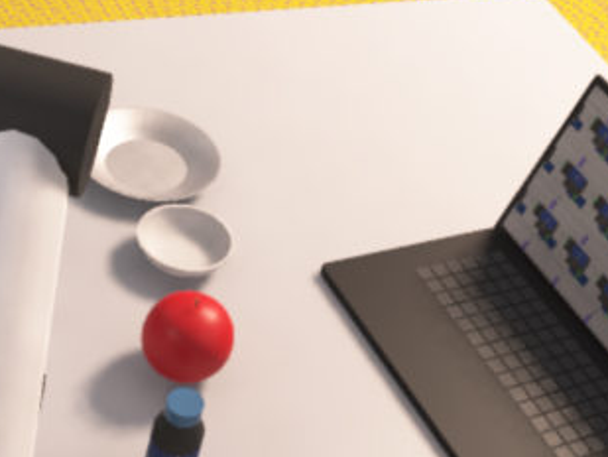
> What's the camera depth reading for the plate @ (154, 154)?
a. 108 cm
b. 153 cm
b.
> How far is the bottle @ (174, 448) from where the picture was taken?
a. 180 cm
b. 116 cm
b.
> Please compare the bowl @ (185, 241) and point (50, 71) and say which is nearer to the camera.
a. point (50, 71)
b. the bowl @ (185, 241)
a.
> Compute the depth of point (563, 192) in camera coordinates.
a. 16 cm
b. 33 cm
c. 148 cm
d. 70 cm
c.
> In three-dimensional space, how far apart are the bottle @ (174, 448) and the plate @ (154, 154)?
a. 72 cm
b. 181 cm
c. 114 cm
d. 45 cm
d.
